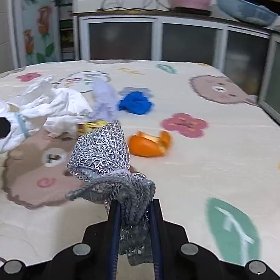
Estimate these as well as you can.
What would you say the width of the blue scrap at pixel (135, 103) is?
5.9 centimeters
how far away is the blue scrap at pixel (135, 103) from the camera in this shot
41.4 centimeters
